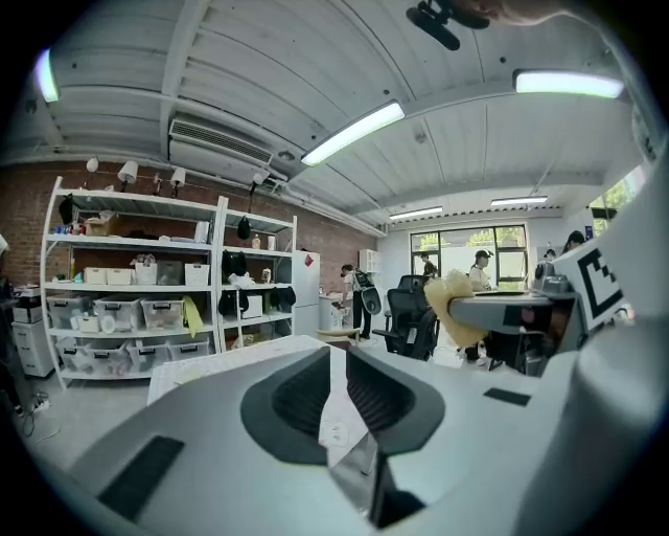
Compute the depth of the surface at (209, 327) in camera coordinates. ~52.2 in
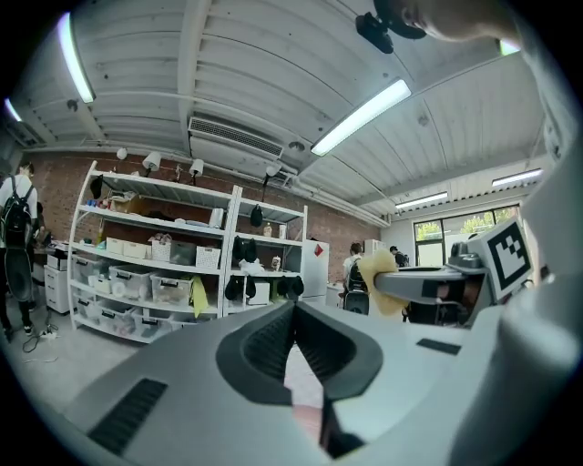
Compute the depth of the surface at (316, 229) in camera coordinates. ~114.0 in
